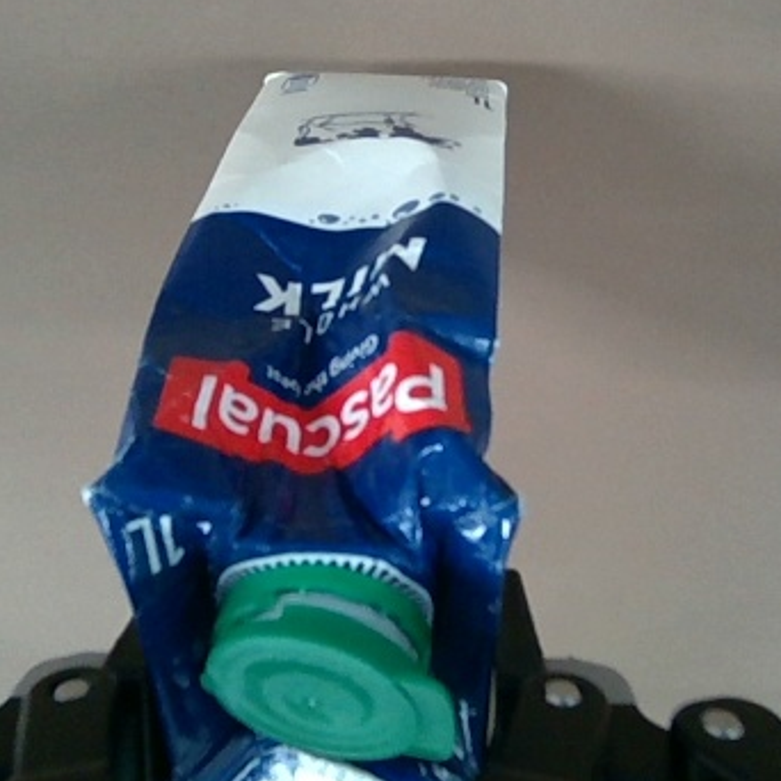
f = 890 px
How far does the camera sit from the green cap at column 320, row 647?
4.5 in
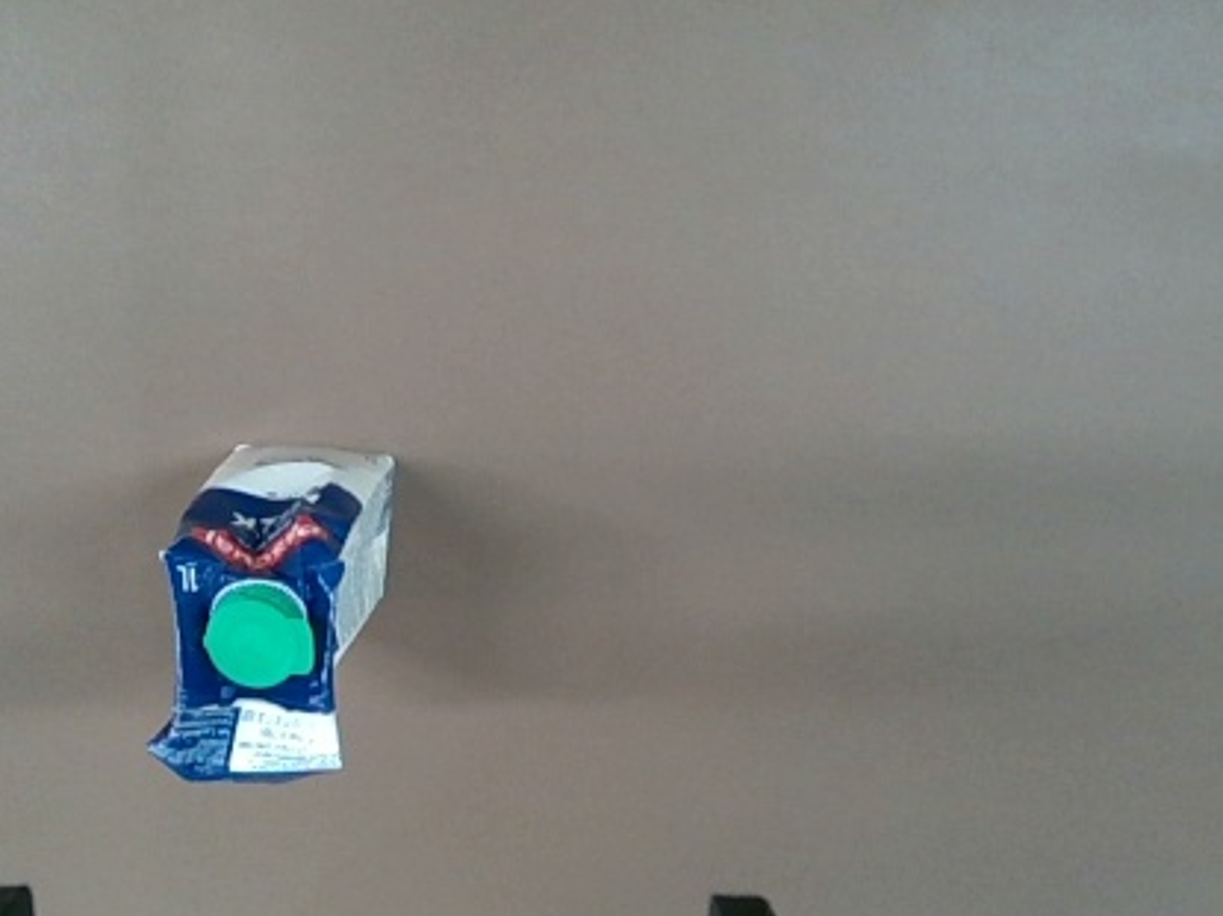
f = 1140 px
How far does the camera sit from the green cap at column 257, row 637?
14.0 in
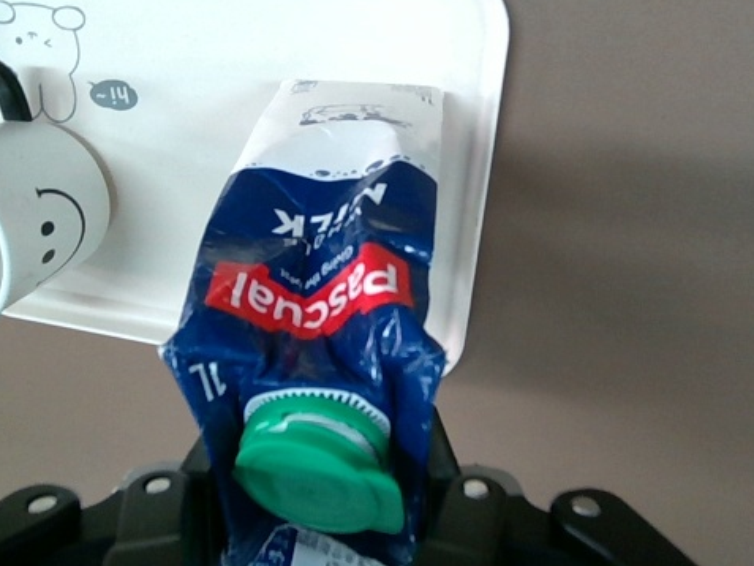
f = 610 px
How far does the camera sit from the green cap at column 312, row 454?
4.6 in
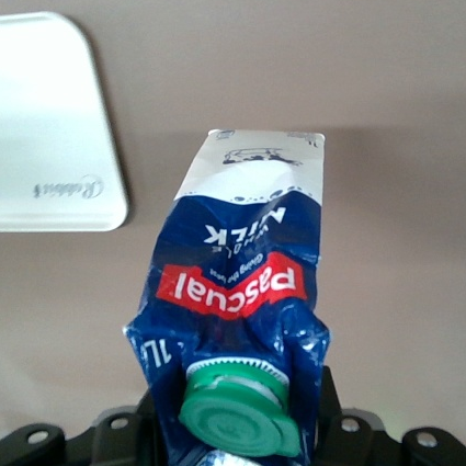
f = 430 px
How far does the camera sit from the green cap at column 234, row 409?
4.6 in
